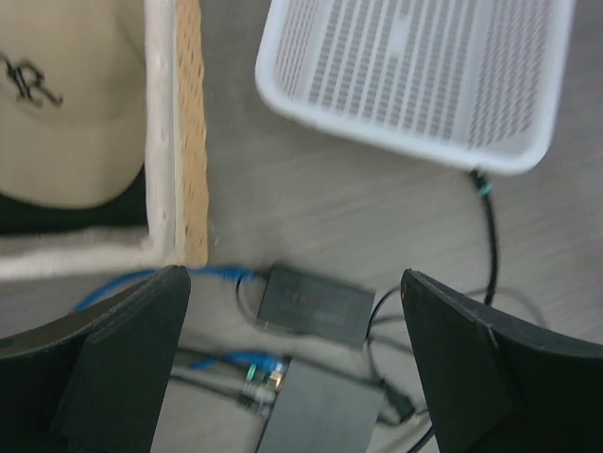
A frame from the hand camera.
1. What's the depth of the spot at (580, 28) in this frame?
It's roughly 19.0 inches from the lens.
2. What's the depth of the switch port near (273, 383) in this frame?
It's roughly 14.5 inches from the lens.
3. What's the depth of the spot at (558, 430) in this frame?
It's roughly 2.5 inches from the lens.
4. What's the depth of the spot at (440, 135) in this frame?
It's roughly 17.1 inches from the lens.
5. What's the depth of the spot at (472, 173) in this frame?
It's roughly 17.2 inches from the lens.
6. What's the depth of the spot at (583, 15) in this frame?
It's roughly 19.2 inches from the lens.
7. Please tell me the depth of the spot at (386, 265) as seen from the camera.
16.1 inches.
8. How far does the spot at (558, 430) sit from the switch port near (273, 383)?
About 13.2 inches apart.
